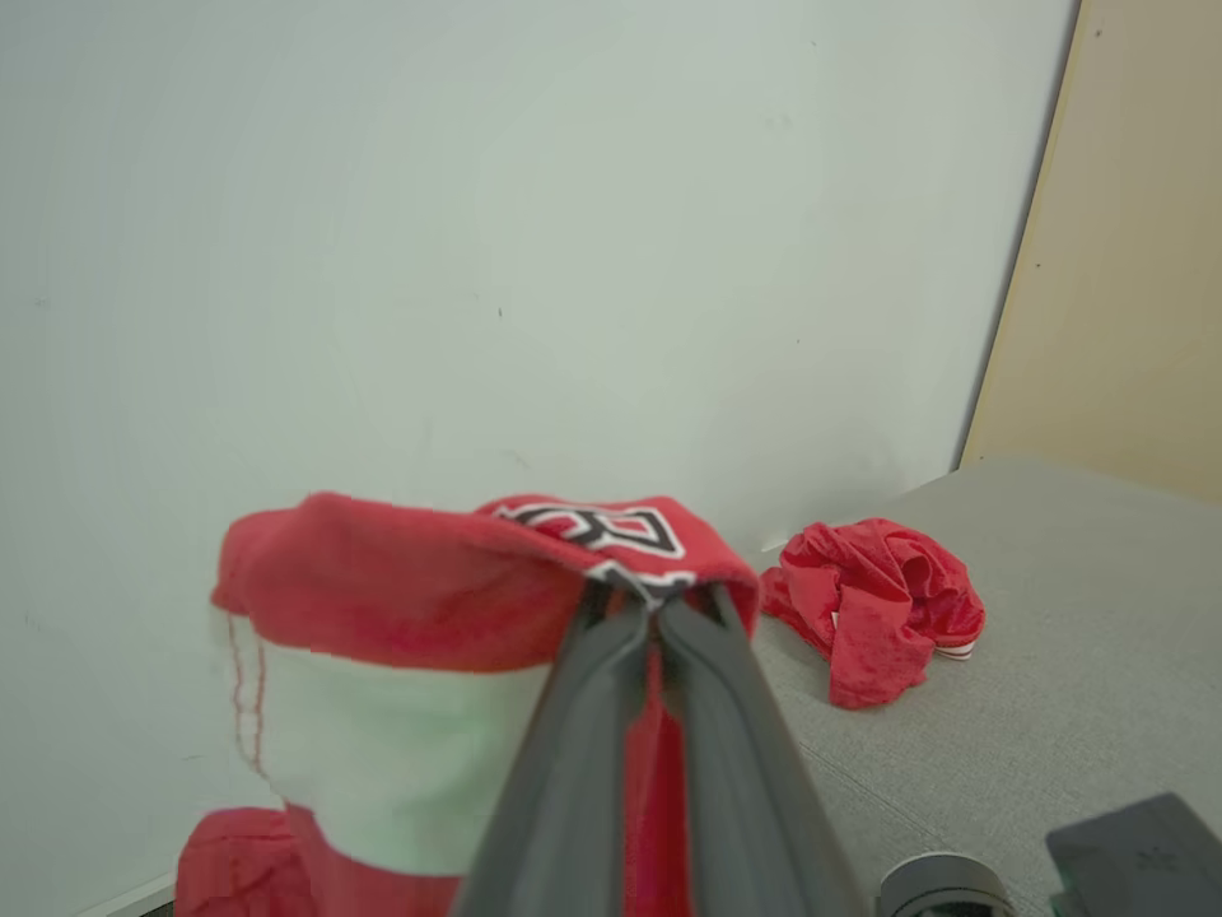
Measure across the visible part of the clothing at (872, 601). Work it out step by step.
Actual size ~ 15.5 cm
Edges: (815, 524), (924, 670)
Size in pixels = sqrt((924 - 815)**2 + (670 - 524)**2) = 182 px
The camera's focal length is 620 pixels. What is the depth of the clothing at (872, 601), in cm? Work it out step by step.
Depth = focal length * actual size / size in pixels = 620 * 15.5 / 182 = 52.8 cm
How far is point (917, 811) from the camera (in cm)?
43.2
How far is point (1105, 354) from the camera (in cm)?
137.2
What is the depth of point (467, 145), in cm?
57.3
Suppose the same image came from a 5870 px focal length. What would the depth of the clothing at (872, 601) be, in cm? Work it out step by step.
Depth = focal length * actual size / size in pixels = 5870 * 15.5 / 182 = 499.9 cm
